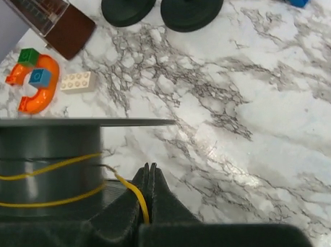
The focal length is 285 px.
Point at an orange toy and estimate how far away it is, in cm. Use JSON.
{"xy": [53, 77], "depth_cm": 55.2}
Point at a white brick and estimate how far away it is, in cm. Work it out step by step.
Location: (77, 80)
Opposite edges: (59, 84), (96, 80)
Span in the image = √((96 − 59)² + (84 − 80)²) = 37 px
Physical span ≈ 7.0 cm
Distance = focal length × physical span / span in the image = 285 × 7.0 / 37 = 53.9 cm
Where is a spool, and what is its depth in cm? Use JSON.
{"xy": [48, 167], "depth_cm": 19.3}
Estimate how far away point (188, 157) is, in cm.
41.7
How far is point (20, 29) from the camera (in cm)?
66.0
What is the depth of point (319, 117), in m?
0.367
